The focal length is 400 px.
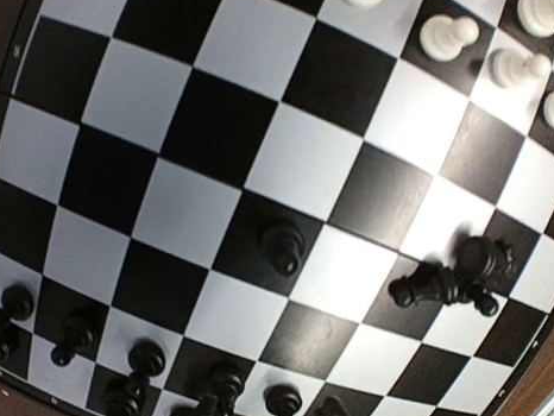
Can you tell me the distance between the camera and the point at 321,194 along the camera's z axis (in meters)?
0.139

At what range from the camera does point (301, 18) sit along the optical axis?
12.4cm

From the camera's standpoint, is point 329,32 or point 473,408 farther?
point 473,408

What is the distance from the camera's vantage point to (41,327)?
0.148 meters

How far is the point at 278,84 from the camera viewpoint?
12.9 centimetres

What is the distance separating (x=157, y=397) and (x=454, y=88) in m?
0.175

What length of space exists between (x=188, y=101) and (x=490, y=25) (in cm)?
11.5

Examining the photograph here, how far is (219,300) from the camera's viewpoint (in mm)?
148

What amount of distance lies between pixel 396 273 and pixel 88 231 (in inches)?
4.66

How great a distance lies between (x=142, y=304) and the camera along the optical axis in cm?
14.7

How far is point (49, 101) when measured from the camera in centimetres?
12.6

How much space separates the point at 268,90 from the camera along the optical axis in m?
0.130

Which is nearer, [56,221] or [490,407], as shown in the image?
[56,221]

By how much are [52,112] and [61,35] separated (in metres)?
0.028

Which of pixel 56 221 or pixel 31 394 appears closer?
pixel 56 221

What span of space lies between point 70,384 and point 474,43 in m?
0.222

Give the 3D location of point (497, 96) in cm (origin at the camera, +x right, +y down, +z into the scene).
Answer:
(8.5, -4.2, 13.4)

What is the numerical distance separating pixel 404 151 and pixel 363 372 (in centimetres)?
9.4

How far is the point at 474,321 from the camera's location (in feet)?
0.520

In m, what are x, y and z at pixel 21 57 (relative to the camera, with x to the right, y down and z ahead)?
(-0.094, -0.056, 0.121)

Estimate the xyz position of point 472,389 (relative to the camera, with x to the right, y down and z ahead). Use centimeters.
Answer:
(9.8, 9.0, 17.0)
